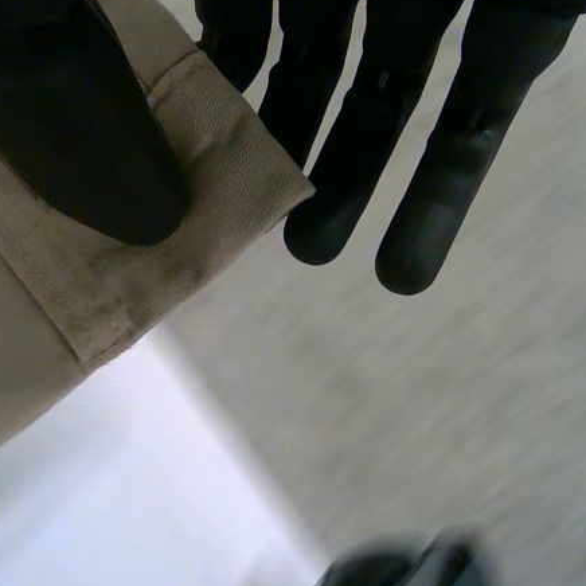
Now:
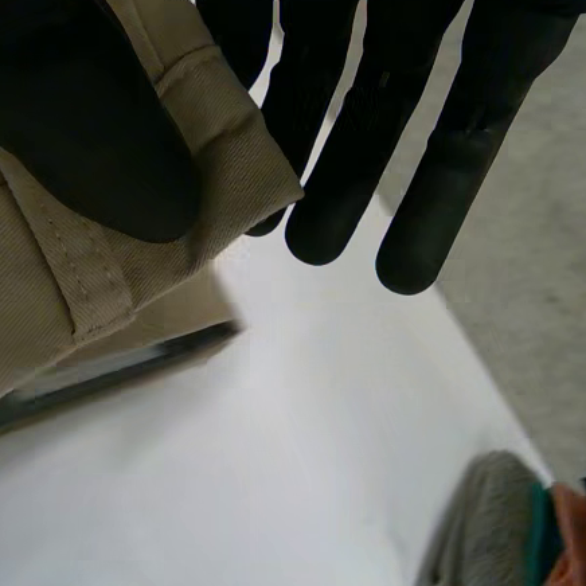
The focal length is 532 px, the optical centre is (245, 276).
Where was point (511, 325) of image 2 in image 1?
[286, 443]
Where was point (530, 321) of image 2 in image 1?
[302, 438]
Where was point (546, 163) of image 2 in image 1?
[297, 292]
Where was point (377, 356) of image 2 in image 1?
[110, 533]
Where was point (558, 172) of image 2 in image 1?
[307, 300]
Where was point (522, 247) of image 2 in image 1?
[286, 370]
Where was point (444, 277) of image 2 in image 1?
[222, 401]
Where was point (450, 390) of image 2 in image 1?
[215, 534]
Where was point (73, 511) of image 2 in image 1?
out of view
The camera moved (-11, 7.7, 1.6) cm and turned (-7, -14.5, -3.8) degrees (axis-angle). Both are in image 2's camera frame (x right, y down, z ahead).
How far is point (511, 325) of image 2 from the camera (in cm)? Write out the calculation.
In image 1: (286, 443)
Lens distortion: small
Corrected for the turn = (286, 443) rotated by (7, 14.5, 3.8) degrees = (414, 387)
Parallax in x = 414 - 511 = -97 px
Pixels from centre = 414 - 245 = 169 px
Depth = (focal length · move right - pixels from centre · move ahead) / parallax = (532 · (-11) - 169 · 1.6) / (-97) = (-5852 - 270.4) / (-97) = -6122.4 / (-97) = 63.1 cm
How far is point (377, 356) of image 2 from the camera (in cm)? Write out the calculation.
In image 1: (110, 533)
Lens distortion: small
Corrected for the turn = (110, 533) rotated by (7, 14.5, 3.8) degrees = (237, 446)
Parallax in x = 237 - 377 = -140 px
Pixels from centre = 237 - 245 = -8 px
Depth = (focal length · move right - pixels from centre · move ahead) / parallax = (532 · (-11) - (-8) · 1.6) / (-140) = (-5852 - (-12.8)) / (-140) = -5839.2 / (-140) = 41.7 cm
